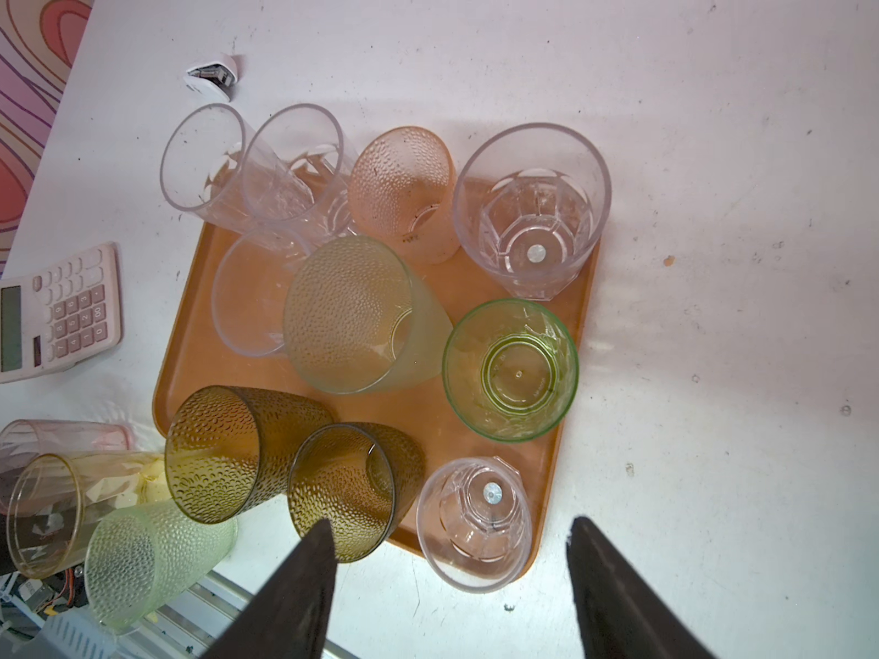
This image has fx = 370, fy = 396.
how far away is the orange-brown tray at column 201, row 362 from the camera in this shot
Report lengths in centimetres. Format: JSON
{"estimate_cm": 36.7}
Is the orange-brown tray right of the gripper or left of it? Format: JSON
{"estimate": "left"}
